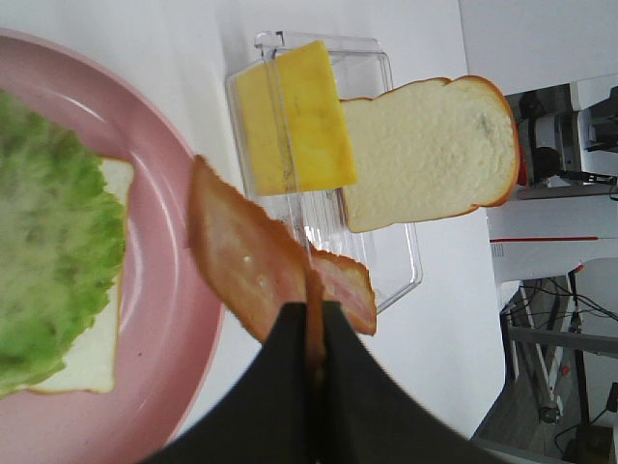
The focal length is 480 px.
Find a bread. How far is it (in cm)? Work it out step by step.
Location: (436, 152)
Opposite edges: (415, 83), (438, 218)
Apparent size = √((438 - 415)² + (218 - 83)²) = 137 px
Real size ≈ 10.0 cm
Distance from the camera = focal length · real size / apparent size = 480 · 10.0 / 137 = 35.0 cm
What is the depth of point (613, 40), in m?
0.528
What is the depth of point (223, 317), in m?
0.258
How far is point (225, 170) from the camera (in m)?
0.309
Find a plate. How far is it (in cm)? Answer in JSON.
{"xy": [170, 323], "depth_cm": 25.8}
